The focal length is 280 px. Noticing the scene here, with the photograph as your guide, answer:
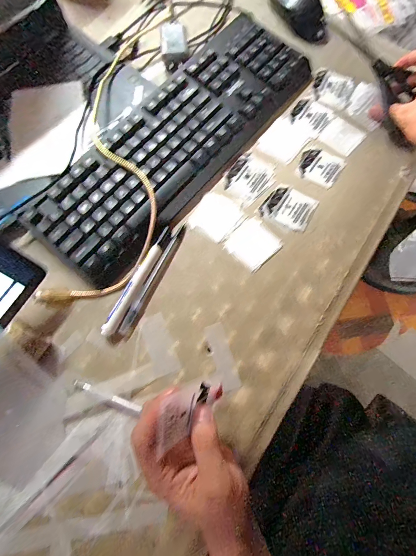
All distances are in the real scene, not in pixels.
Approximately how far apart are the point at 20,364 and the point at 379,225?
436 millimetres

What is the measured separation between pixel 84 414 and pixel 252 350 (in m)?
0.19

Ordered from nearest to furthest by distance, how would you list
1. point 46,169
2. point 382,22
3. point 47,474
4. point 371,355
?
point 47,474 → point 46,169 → point 382,22 → point 371,355

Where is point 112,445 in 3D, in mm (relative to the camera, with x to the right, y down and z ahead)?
(-97, 169, 279)

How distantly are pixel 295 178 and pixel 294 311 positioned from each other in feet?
0.60

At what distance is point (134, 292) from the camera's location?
324 mm

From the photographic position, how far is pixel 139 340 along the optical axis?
0.32 metres

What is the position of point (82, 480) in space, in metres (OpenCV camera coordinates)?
(-0.122, 0.198, 0.268)

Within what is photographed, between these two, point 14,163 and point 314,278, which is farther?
point 14,163

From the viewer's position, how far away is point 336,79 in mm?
430

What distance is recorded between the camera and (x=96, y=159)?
35.6cm

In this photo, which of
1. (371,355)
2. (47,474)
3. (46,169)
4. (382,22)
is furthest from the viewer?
(371,355)

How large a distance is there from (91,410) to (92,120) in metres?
0.38

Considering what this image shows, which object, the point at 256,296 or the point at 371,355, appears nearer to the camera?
the point at 256,296

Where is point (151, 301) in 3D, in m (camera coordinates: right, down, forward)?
(-0.066, 0.028, 0.327)

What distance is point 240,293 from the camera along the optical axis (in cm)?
33.2

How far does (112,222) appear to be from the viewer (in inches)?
13.17

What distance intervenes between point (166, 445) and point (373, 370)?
1.06m

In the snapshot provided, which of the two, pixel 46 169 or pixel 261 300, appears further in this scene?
pixel 46 169

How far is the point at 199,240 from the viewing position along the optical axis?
1.165 ft

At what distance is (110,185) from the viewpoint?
34.6cm

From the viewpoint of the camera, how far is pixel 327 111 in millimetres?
415

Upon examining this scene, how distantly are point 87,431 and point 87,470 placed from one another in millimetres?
35
